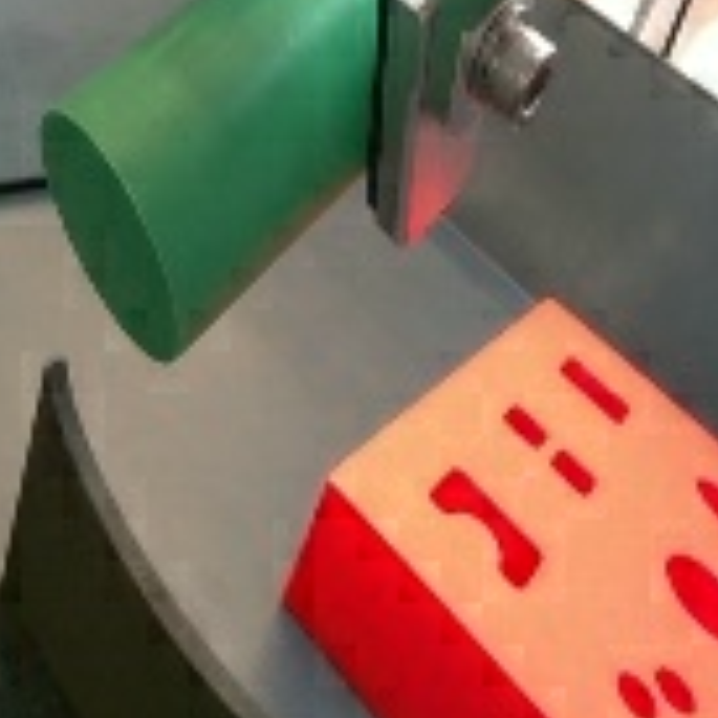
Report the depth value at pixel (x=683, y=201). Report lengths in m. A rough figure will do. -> approx. 0.55 metres
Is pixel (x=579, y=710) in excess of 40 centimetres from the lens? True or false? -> false
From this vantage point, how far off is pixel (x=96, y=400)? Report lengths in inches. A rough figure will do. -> approx. 13 inches
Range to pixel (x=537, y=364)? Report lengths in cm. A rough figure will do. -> approx. 41 centimetres
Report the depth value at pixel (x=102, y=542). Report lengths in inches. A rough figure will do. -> approx. 9 inches
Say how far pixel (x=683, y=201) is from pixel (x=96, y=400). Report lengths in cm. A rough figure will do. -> approx. 39 centimetres
